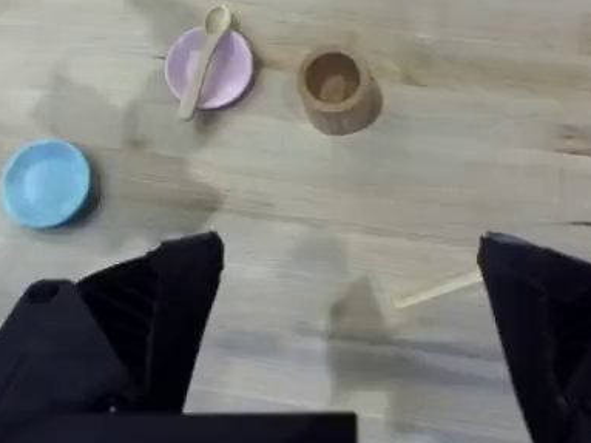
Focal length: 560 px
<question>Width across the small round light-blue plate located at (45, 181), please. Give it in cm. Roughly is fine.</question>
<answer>Just about 8 centimeters.</answer>
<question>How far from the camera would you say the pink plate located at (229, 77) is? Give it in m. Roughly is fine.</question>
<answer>Close to 0.50 meters.</answer>
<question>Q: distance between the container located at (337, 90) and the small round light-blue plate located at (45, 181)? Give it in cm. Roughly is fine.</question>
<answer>My estimate is 27 centimeters.</answer>
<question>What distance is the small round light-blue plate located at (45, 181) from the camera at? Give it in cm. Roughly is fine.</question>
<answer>It's 50 centimeters away.</answer>
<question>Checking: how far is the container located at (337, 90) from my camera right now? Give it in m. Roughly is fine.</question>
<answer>Around 0.48 meters.</answer>
